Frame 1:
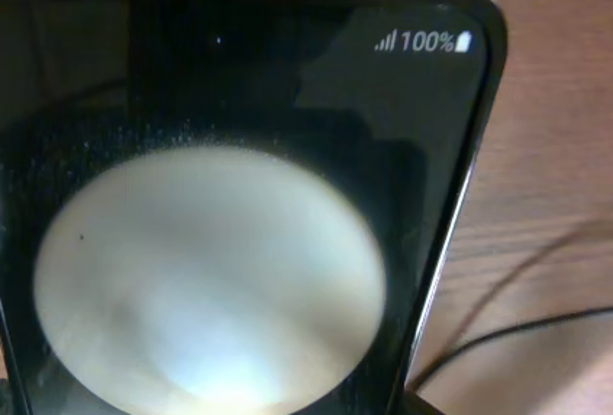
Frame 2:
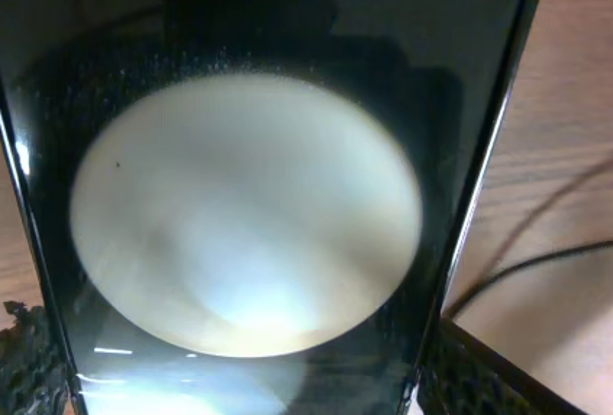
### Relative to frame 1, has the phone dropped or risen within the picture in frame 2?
risen

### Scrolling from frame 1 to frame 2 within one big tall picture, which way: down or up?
down

